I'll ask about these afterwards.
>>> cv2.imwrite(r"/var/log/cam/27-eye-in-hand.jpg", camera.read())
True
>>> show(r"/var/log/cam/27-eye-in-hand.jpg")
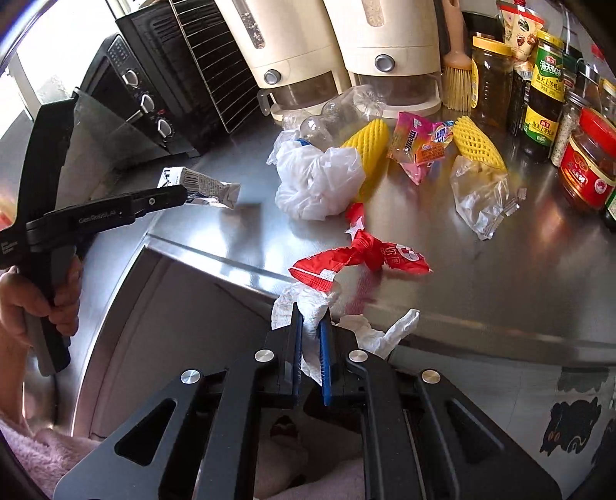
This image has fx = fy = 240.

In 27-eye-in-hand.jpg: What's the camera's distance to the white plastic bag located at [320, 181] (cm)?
18.2 cm

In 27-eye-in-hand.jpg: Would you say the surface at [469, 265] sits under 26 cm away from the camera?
yes

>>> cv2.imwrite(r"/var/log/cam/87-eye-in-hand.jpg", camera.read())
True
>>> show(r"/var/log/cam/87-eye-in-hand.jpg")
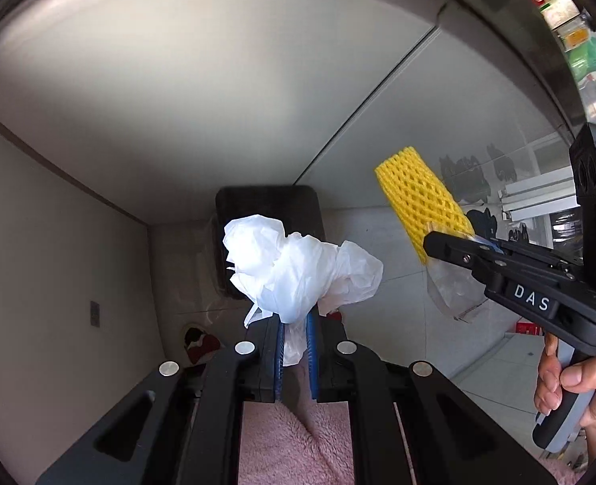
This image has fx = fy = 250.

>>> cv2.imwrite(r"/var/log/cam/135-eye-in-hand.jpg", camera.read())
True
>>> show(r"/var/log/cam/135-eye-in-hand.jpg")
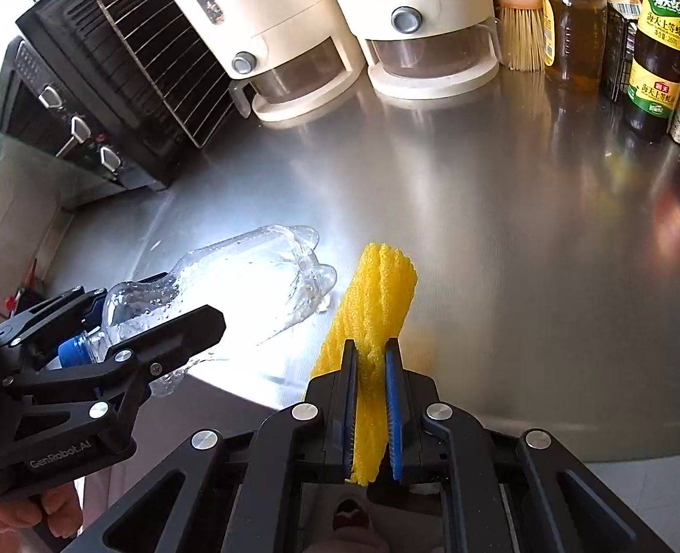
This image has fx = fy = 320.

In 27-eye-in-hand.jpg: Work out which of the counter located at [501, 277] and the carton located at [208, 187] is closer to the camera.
the counter

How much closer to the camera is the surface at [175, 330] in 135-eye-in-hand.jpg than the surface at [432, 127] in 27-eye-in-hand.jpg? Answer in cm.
14.0 cm

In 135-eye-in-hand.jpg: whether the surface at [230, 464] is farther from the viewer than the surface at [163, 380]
no

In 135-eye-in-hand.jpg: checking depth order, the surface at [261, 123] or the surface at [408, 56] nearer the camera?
the surface at [408, 56]

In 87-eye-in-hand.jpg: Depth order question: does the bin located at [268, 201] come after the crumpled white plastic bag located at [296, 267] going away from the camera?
yes

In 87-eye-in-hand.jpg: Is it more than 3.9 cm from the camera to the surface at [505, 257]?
yes

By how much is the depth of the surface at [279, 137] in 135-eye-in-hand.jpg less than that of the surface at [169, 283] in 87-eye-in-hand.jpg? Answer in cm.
32.4 cm

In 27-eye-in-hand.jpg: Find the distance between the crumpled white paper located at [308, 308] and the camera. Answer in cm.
10.9 cm

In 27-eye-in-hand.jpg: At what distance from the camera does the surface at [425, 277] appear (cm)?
16.5 cm

